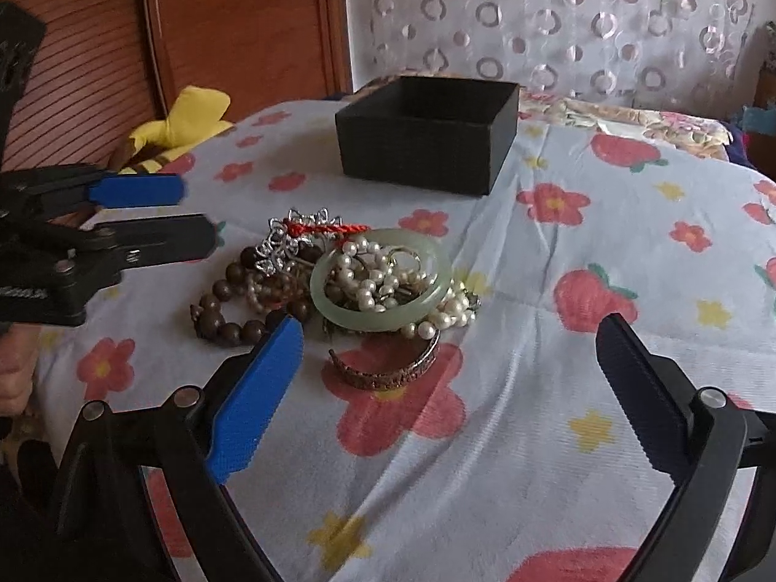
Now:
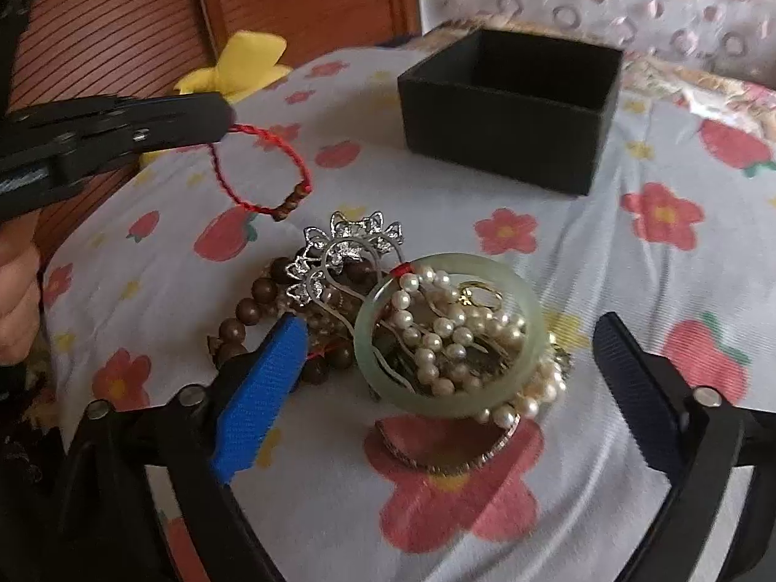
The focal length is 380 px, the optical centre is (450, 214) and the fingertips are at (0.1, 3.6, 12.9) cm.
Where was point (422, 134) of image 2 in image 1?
[355, 160]
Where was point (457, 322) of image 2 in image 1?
[386, 273]
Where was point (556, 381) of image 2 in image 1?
[463, 303]
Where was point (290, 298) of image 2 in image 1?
[259, 271]
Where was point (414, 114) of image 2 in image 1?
[348, 143]
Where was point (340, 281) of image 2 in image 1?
[297, 257]
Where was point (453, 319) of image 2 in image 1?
[384, 271]
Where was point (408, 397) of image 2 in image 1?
[352, 317]
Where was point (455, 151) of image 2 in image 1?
[382, 170]
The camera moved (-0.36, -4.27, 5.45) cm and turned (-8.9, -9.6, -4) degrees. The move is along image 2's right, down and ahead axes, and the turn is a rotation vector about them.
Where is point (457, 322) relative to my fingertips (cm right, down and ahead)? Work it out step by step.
Same point in image 1: (386, 273)
Lens distortion: small
Without the rotation = (386, 273) rotated by (8.9, 9.6, 4) degrees = (449, 211)
Disparity in y = 211 − 322 = -111 px
Pixels from centre = 211 − 214 = -3 px
Depth = (focal length × move down − pixels from centre × move ahead) ÷ disparity = (380 × (-4.27) − (-3) × 5.45) ÷ (-111) = (-1622.6 − (-16.35)) ÷ (-111) = -1606.25 ÷ (-111) = 14.5 cm
Right of the camera = (x − centre x) × depth ÷ focal length = (457 − 450) × 14.5 ÷ 380 = 0.3 cm
Down from the camera = (y − centre y) × depth ÷ focal length = (322 − 214) × 14.5 ÷ 380 = 4.1 cm
Offset = (right, down, depth) − fingertips = (0.3, 4.1, 14.5) − (0.1, 3.6, 12.9) = (0.2, 0.5, 1.6) cm
Is that point where the fingertips would close? maybe
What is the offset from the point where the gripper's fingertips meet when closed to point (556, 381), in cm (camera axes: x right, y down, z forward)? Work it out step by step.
Same point in image 1: (463, 303)
Lens distortion: too large to triangulate
Estimated depth ≈ 12.1 cm
Right of the camera ≈ 3.7 cm
Down from the camera ≈ 5.9 cm
Offset = (right, down, depth) − fingertips = (3.7, 5.9, 12.1) − (0.1, 3.6, 12.9) = (3.6, 2.3, -0.8) cm
Is that point where the fingertips would close? no
